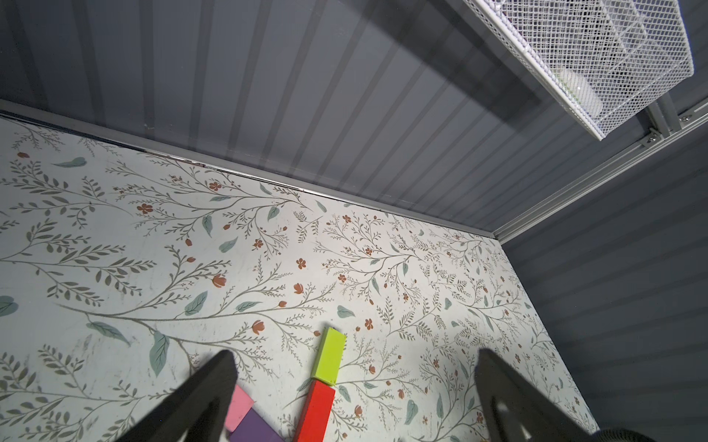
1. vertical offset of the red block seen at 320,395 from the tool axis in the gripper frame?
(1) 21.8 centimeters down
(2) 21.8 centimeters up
1
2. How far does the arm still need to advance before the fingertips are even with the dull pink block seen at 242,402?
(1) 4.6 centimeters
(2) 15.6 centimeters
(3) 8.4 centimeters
3
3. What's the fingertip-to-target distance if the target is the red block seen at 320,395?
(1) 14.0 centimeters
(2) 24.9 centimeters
2
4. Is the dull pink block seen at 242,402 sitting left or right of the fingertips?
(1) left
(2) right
1
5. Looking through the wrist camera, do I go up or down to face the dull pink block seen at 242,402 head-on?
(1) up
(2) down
2
